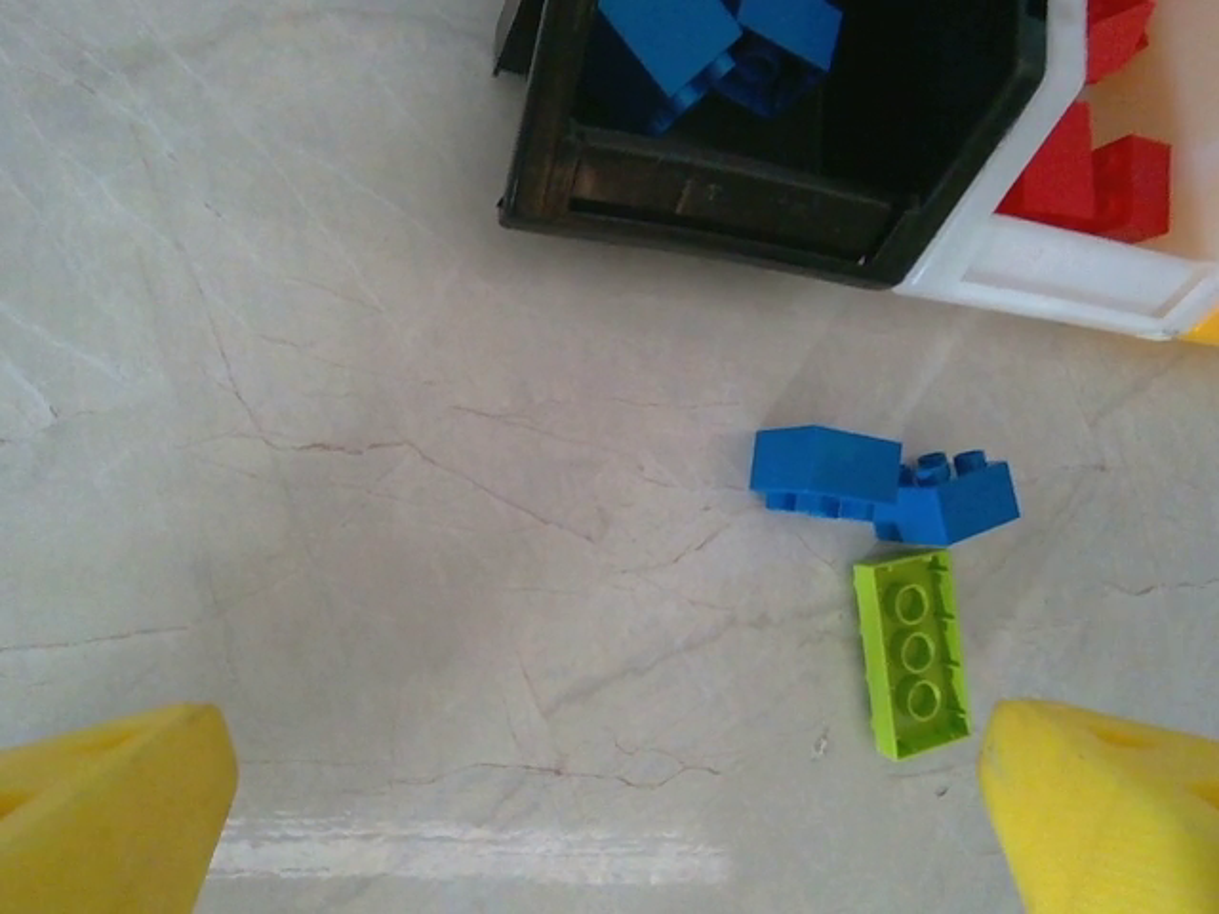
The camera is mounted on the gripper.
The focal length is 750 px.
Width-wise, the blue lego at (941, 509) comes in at 2.9 cm.
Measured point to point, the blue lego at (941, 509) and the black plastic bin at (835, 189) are 9.9 cm apart.
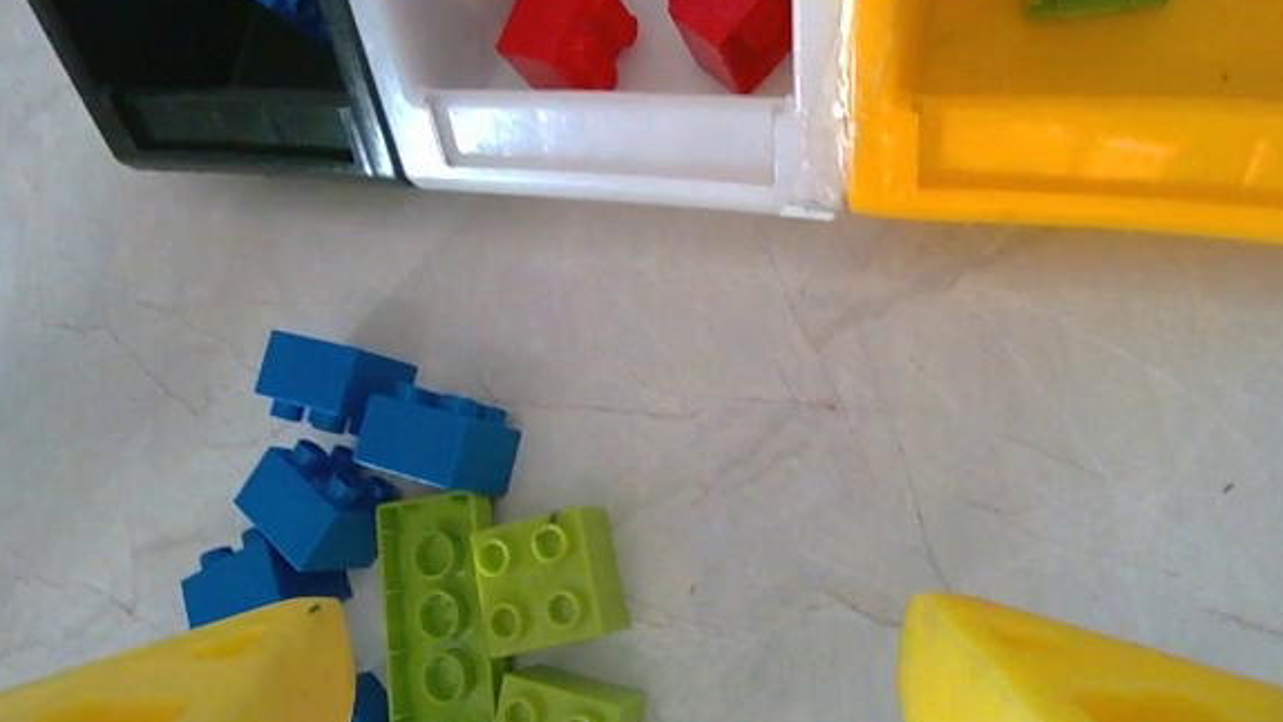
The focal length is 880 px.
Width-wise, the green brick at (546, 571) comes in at 3.5 cm.
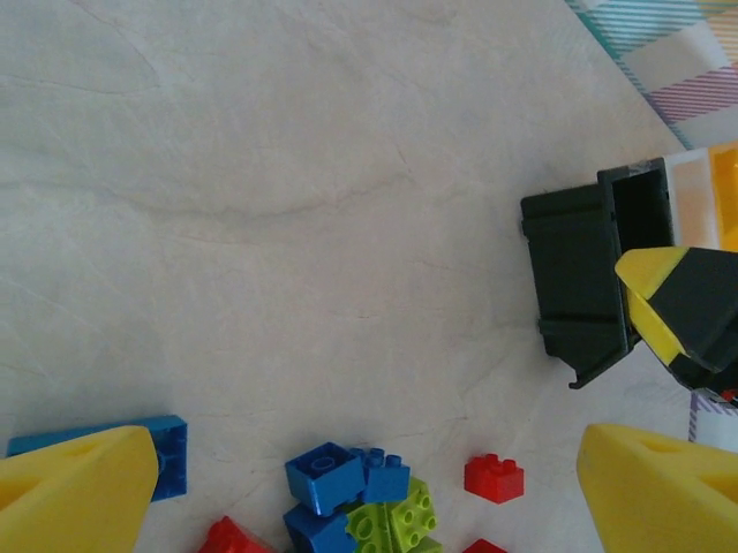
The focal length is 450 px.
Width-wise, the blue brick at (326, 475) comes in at 4.3 cm.
